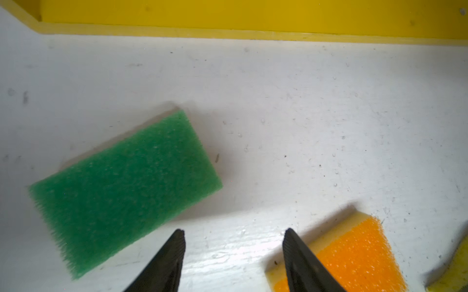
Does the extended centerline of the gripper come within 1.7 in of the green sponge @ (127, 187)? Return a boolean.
False

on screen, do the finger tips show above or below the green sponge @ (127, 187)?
In the image, the finger tips are below the green sponge @ (127, 187).

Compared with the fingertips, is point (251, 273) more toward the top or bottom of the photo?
Point (251, 273) is nearer the bottom of the photo than the fingertips.

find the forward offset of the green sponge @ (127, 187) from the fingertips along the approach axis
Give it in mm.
I'd say 33 mm.

